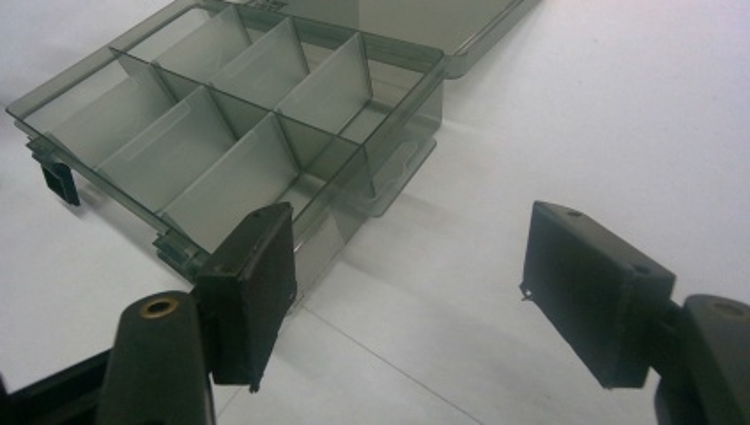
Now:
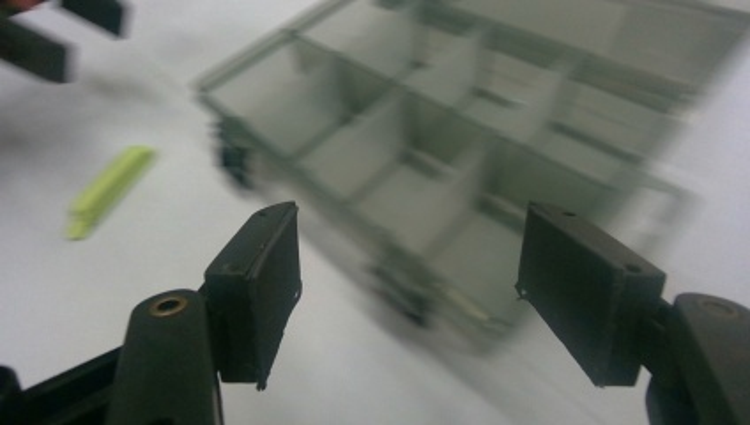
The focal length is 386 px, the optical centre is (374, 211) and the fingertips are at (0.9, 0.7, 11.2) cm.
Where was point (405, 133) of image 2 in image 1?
[223, 127]
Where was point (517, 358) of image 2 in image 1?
[310, 312]
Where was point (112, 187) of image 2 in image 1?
out of view
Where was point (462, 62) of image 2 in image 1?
[270, 56]
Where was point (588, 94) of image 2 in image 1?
[381, 69]
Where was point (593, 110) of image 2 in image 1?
[392, 83]
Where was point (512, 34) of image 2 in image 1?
[308, 24]
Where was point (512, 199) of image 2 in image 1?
[316, 172]
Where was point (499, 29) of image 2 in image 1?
[297, 21]
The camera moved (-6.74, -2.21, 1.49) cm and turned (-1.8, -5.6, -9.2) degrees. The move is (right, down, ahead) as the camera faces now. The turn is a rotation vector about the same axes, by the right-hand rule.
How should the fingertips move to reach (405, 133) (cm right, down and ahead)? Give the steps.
In image 1: (223, 127)
Lens distortion: small
With the camera's turn undone = (223, 127) rotated by (1.8, 5.6, 9.2) degrees = (280, 97)
Disparity in x = 280 - 405 = -125 px
Pixels from centre = 280 - 374 = -94 px
Depth = (focal length * move right - pixels from centre * move ahead) / disparity = (386 * (-6.74) - (-94) * 1.49) / (-125) = (-2601.64 - (-140.06)) / (-125) = -2461.58 / (-125) = 19.7 cm
Right of the camera = (x - centre x) * depth / focal length = (405 - 374) * 19.7 / 386 = 1.6 cm
Down from the camera = (y - centre y) * depth / focal length = (133 - 211) * 19.7 / 386 = -4.0 cm
From the fingertips = (right, down, depth) - fingertips = (1.6, -4.0, 19.7) - (0.9, 0.7, 11.2) = (0.7, -4.7, 8.5) cm
Between the fingers? no
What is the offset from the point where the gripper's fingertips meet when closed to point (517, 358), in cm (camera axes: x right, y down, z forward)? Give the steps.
In image 1: (310, 312)
Lens distortion: small
With the camera's turn undone = (310, 312) rotated by (1.8, 5.6, 9.2) degrees = (334, 290)
Disparity in x = 334 - 517 = -183 px
Pixels from centre = 334 - 374 = -40 px
Depth = (focal length * move right - pixels from centre * move ahead) / disparity = (386 * (-6.74) - (-40) * 1.49) / (-183) = (-2601.64 - (-59.6)) / (-183) = -2542.04 / (-183) = 13.9 cm
Right of the camera = (x - centre x) * depth / focal length = (517 - 374) * 13.9 / 386 = 5.1 cm
Down from the camera = (y - centre y) * depth / focal length = (358 - 211) * 13.9 / 386 = 5.3 cm
From the fingertips = (right, down, depth) - fingertips = (5.1, 5.3, 13.9) - (0.9, 0.7, 11.2) = (4.2, 4.6, 2.7) cm
Between the fingers? no
